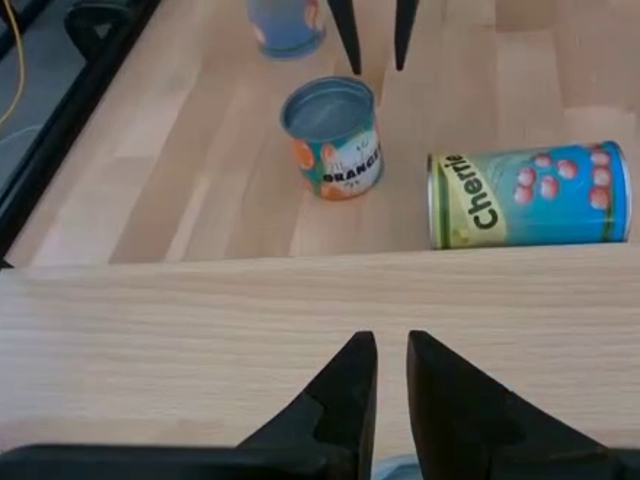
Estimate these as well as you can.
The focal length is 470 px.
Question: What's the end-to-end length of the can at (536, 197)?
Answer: approx. 3.8 inches

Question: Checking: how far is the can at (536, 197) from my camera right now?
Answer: approx. 9.4 inches

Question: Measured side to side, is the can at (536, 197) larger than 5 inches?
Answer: no

